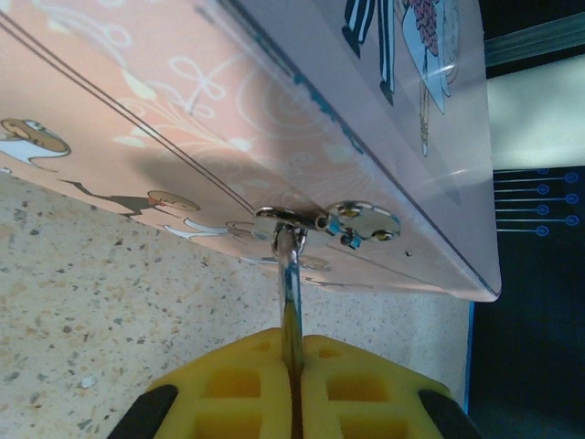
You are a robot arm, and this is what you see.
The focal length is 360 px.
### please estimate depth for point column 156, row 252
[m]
0.138 m.

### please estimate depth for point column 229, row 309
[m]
0.167 m.

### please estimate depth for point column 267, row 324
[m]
0.188 m.

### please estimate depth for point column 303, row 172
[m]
0.060 m.

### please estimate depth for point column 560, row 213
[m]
0.575 m.

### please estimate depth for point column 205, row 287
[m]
0.156 m.

